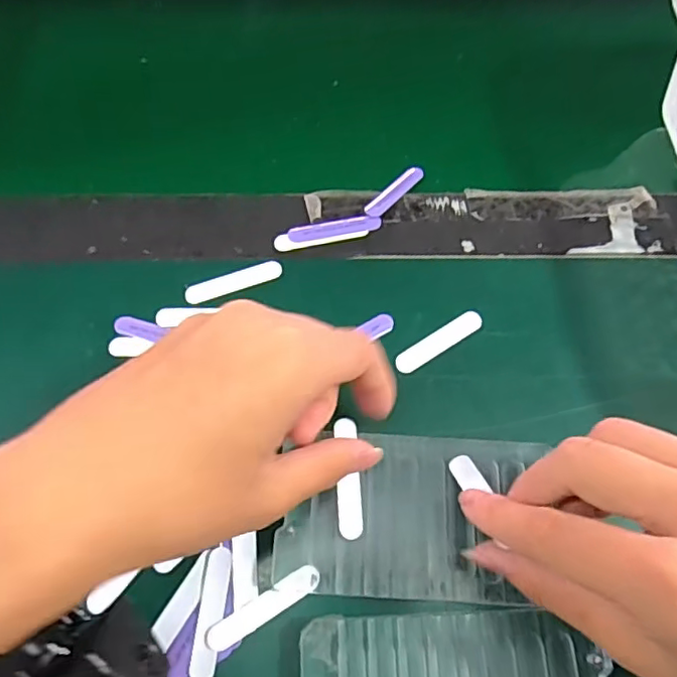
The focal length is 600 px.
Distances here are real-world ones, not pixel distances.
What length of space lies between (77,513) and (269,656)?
0.408 ft

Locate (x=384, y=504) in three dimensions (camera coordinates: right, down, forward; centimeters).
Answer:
(2.0, 7.2, 25.9)

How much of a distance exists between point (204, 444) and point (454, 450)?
0.130 meters

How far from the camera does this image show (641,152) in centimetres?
36.7

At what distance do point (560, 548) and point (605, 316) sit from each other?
157 mm

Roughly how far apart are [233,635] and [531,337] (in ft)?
0.645

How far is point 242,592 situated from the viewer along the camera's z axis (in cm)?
25.4

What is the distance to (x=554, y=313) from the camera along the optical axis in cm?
31.0

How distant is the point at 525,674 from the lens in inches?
9.23

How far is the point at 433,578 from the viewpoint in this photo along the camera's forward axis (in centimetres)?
24.9

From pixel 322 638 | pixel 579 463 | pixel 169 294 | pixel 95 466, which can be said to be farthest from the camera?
pixel 169 294

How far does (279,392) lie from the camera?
0.191 metres

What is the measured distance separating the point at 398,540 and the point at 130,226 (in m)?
0.214

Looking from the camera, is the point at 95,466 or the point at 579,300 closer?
the point at 95,466

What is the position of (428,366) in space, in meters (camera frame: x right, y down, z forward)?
(0.045, 0.014, 0.298)

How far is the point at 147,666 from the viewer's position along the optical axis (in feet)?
0.642

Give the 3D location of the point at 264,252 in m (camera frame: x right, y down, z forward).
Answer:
(-0.040, -0.046, 0.320)

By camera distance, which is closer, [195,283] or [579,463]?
[579,463]

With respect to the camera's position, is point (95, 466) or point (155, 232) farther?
point (155, 232)

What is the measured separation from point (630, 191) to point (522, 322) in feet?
0.360

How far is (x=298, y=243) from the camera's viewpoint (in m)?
0.323

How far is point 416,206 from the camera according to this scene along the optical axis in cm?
33.6

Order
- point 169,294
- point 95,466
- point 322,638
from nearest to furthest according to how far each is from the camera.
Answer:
point 95,466, point 322,638, point 169,294
